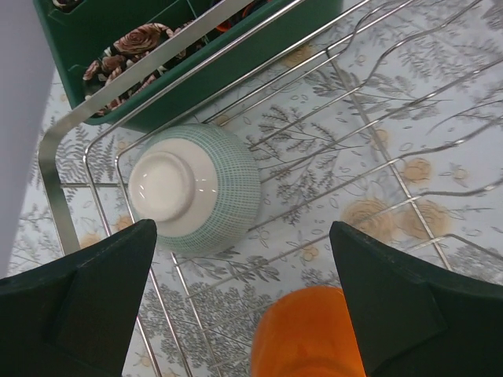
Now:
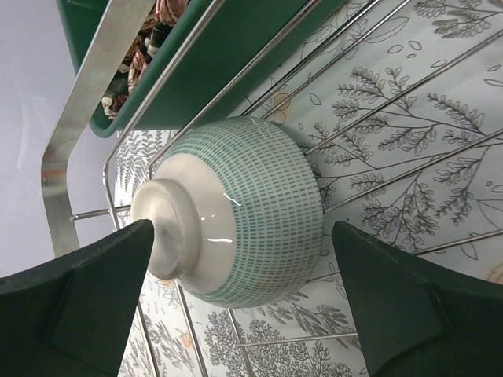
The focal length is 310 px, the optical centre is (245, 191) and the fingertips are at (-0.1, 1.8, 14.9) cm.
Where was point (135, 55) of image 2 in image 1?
[115, 69]
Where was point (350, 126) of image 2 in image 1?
[269, 137]
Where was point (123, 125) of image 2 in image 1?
[114, 121]
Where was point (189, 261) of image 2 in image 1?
[186, 206]
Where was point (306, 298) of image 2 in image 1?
[238, 254]
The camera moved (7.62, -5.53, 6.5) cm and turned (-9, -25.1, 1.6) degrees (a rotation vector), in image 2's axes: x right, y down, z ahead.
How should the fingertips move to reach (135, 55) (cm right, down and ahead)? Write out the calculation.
Same point in image 1: (115, 69)
Lens distortion: small
With the camera's turn undone = (115, 69) rotated by (9, 25.1, -1.6) degrees = (250, 23)
Disparity in x = 250 - 135 = 115 px
Pixels from centre = 250 - 245 = 5 px
Depth = (focal length * move right - pixels from centre * move ahead) / disparity = (310 * 7.62 - 5 * 6.5) / 115 = (2362.2 - 32.5) / 115 = 2329.7 / 115 = 20.3 cm
Right of the camera = (x - centre x) * depth / focal length = (135 - 245) * 20.3 / 310 = -7.2 cm
Down from the camera = (y - centre y) * depth / focal length = (55 - 191) * 20.3 / 310 = -8.9 cm
From the fingertips = (right, down, depth) - fingertips = (-7.2, -8.9, 20.3) - (-0.1, 1.8, 14.9) = (-7.1, -10.7, 5.4) cm
Would the fingertips close on that exact spot? no
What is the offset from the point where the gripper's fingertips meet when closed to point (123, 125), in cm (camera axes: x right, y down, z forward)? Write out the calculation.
Same point in image 1: (114, 121)
Lens distortion: small
With the camera's turn undone = (114, 121) rotated by (9, 25.1, -1.6) degrees = (252, 77)
Disparity in x = 252 - 123 = 129 px
Pixels from centre = 252 - 245 = 7 px
Depth = (focal length * move right - pixels from centre * move ahead) / disparity = (310 * 7.62 - 7 * 6.5) / 129 = (2362.2 - 45.5) / 129 = 2316.7 / 129 = 18.0 cm
Right of the camera = (x - centre x) * depth / focal length = (123 - 245) * 18.0 / 310 = -7.1 cm
Down from the camera = (y - centre y) * depth / focal length = (125 - 191) * 18.0 / 310 = -3.8 cm
From the fingertips = (right, down, depth) - fingertips = (-7.1, -3.8, 18.0) - (-0.1, 1.8, 14.9) = (-7.0, -5.6, 3.1) cm
Would the fingertips close on that exact spot? no
